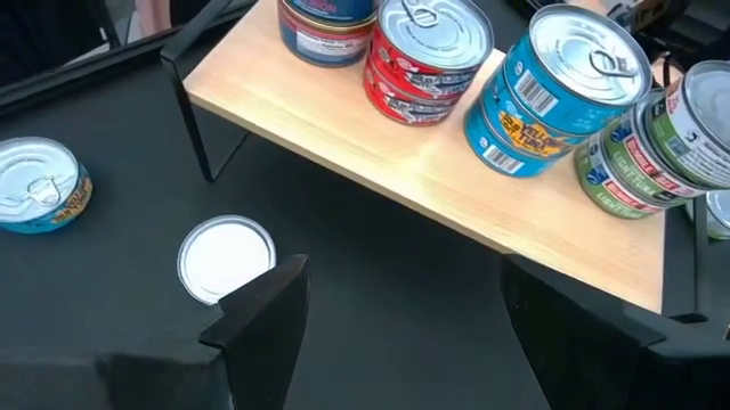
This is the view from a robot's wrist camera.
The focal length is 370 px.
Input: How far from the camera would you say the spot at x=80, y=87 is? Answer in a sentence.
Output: Along the camera's viewing axis, the spot at x=80, y=87 is 40.5cm out.
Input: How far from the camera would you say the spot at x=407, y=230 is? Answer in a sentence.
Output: Along the camera's viewing axis, the spot at x=407, y=230 is 42.6cm out.
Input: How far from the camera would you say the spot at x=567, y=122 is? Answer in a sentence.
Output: Along the camera's viewing axis, the spot at x=567, y=122 is 23.7cm out.
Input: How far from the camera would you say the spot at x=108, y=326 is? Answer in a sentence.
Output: Along the camera's viewing axis, the spot at x=108, y=326 is 32.9cm out.
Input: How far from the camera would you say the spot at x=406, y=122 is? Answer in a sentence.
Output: Along the camera's viewing axis, the spot at x=406, y=122 is 29.3cm out.
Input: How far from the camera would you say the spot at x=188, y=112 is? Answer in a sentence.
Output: Along the camera's viewing axis, the spot at x=188, y=112 is 29.2cm out.
